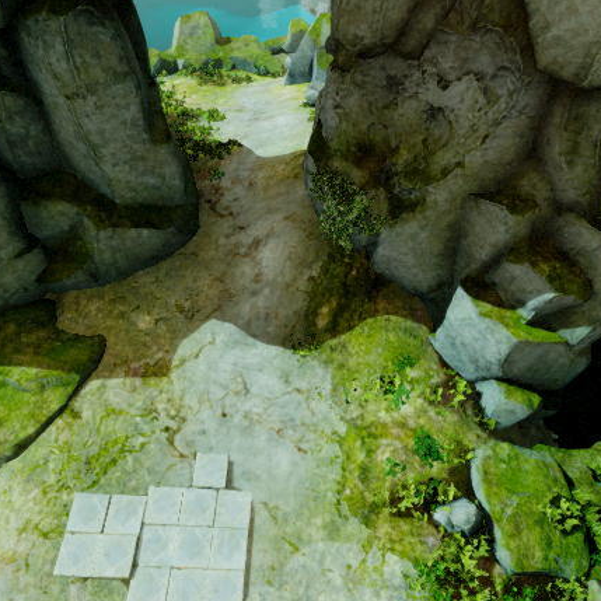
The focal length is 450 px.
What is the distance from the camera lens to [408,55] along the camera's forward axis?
9.35 meters

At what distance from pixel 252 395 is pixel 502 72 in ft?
30.9

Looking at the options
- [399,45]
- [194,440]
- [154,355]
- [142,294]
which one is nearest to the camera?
[399,45]

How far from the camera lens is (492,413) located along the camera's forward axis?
1112cm

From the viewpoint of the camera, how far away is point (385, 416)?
11.4 m

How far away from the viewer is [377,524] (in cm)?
1029

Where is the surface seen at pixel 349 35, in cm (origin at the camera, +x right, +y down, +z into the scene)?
(98, -532, 885)

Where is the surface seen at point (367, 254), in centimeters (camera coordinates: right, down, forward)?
(176, -123, 1178)

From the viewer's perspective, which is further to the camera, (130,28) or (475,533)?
(130,28)

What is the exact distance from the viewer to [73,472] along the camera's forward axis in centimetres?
1075

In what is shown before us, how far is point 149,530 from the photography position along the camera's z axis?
400 inches

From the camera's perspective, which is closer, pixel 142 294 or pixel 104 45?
pixel 104 45

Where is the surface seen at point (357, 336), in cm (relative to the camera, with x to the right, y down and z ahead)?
(152, 95, 1193)

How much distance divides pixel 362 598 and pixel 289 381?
520 cm

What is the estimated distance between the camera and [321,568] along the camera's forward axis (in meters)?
10.1

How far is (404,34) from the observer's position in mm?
9004

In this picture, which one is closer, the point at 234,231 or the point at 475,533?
the point at 475,533

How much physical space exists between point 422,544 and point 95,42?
1347 cm

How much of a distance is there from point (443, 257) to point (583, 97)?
4.13 m

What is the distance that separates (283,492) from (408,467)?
3.03m

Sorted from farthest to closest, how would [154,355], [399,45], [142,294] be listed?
[142,294], [154,355], [399,45]

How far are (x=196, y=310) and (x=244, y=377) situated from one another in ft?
8.46

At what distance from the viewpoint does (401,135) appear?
10.4 meters
